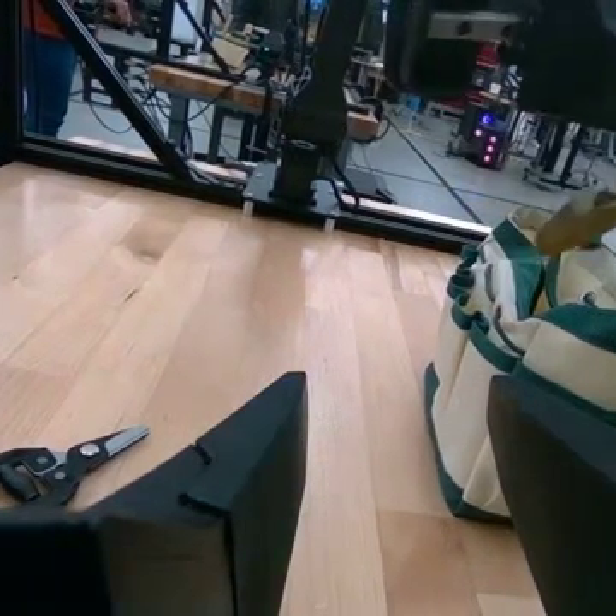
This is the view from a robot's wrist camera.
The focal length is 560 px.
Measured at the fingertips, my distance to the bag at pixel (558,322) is 174 millimetres.
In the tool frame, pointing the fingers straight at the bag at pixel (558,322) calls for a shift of 86 millimetres right and 42 millimetres down.
